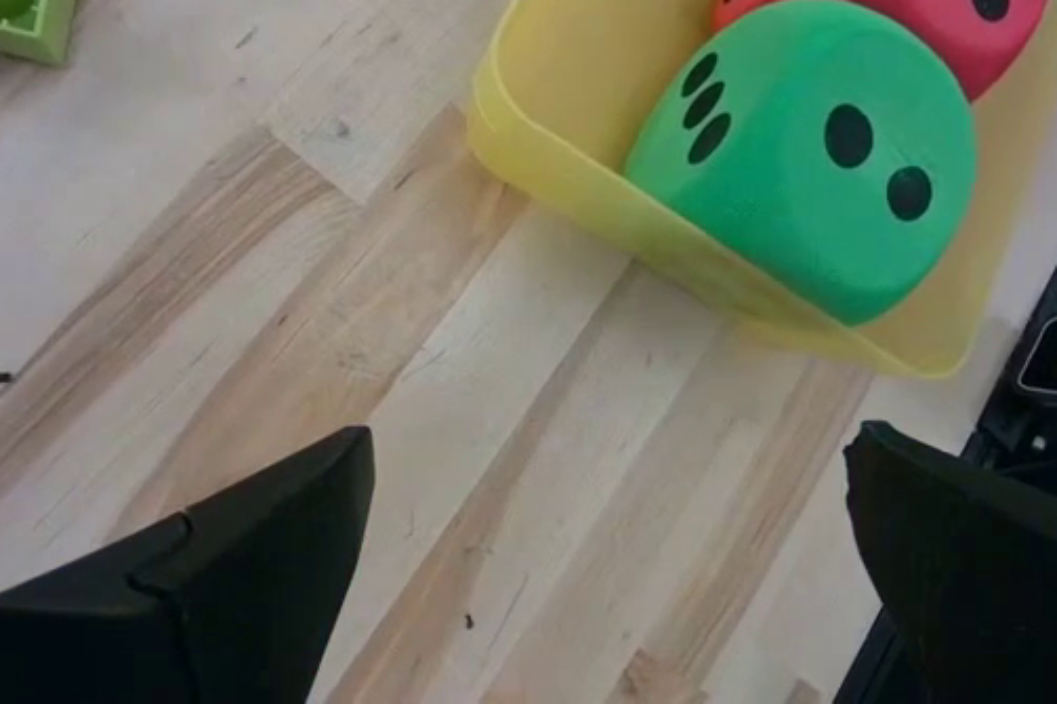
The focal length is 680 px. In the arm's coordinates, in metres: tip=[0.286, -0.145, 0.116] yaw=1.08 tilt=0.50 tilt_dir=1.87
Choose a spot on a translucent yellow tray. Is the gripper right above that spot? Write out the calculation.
Translucent yellow tray: at (602, 32)
Going straight down, the gripper lands at: (436, 388)
Gap right in the picture ≈ 0.063 m
Gap up in the picture ≈ 0.131 m
Picture right, in the arm's axes = (cos(yaw), sin(yaw)) = (cos(1.08), sin(1.08)) = (0.471, 0.882)
Picture up, in the arm's axes = (-sin(yaw), cos(yaw)) = (-0.882, 0.471)
Move = gap right × picture right + gap up × picture up = 0.063 × (0.471, 0.882) + 0.131 × (-0.882, 0.471) = (-0.086, 0.117) m
New position = tip + move = (0.286, -0.145) + (-0.086, 0.117) = (0.200, -0.028) m
Length of the move = √((-0.086)² + 0.117²) = 0.145 m
Lined up (within 0.02 m)? 0.145 ≥ 0.02, so no
